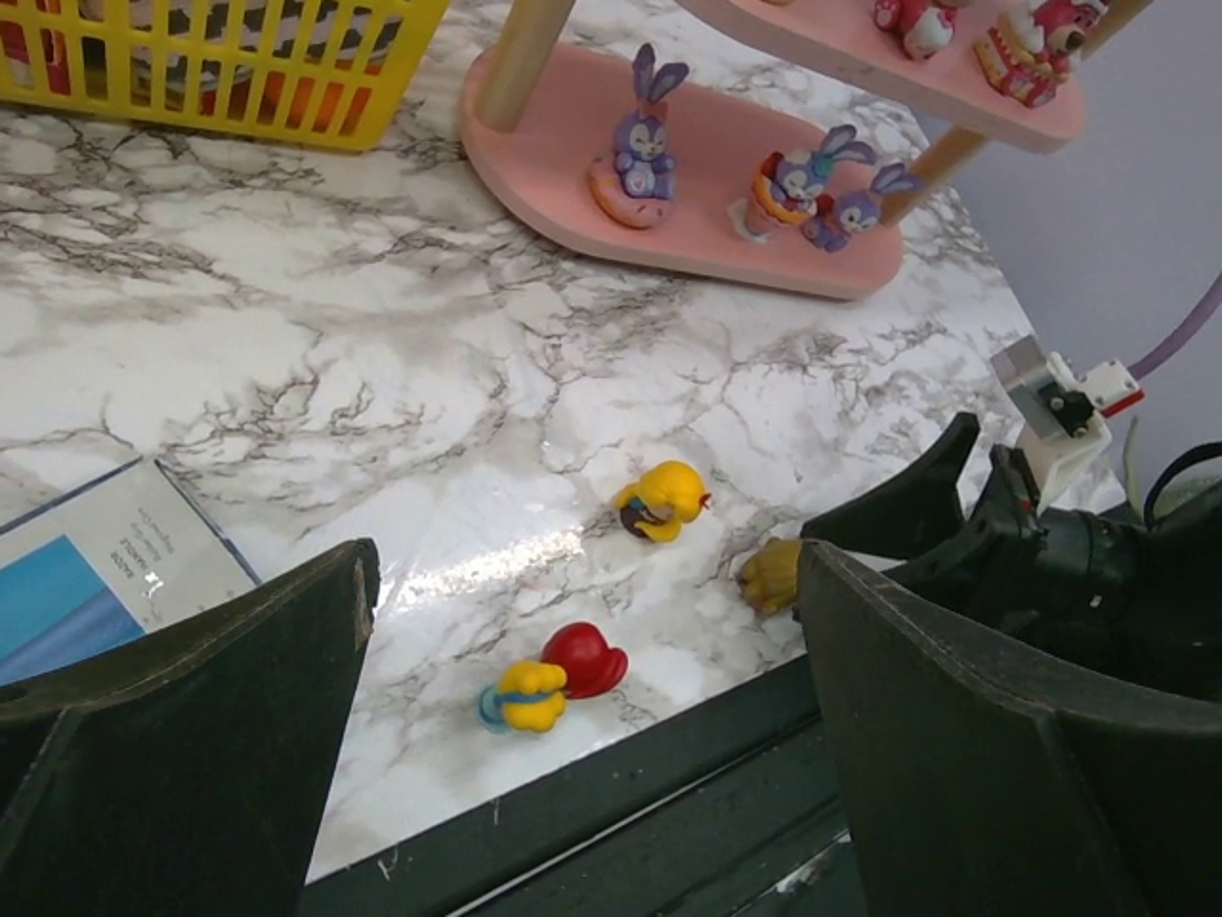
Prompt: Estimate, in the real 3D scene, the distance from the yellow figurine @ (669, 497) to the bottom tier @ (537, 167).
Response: about 9 inches

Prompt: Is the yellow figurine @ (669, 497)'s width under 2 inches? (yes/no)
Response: yes

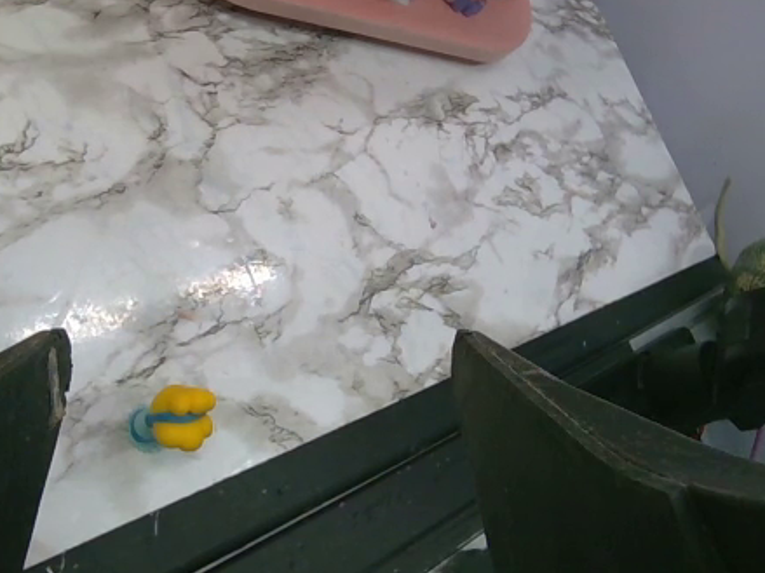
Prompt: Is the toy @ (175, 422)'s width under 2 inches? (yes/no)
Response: yes

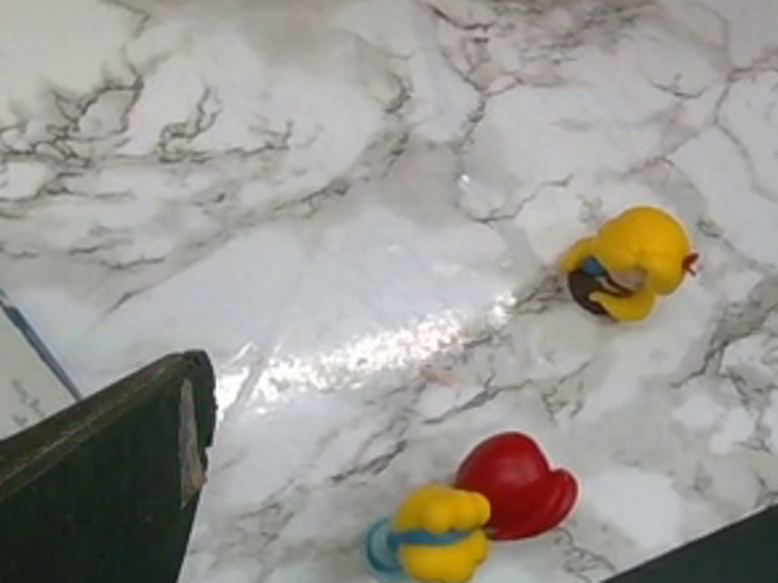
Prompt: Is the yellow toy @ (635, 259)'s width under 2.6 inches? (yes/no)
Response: yes

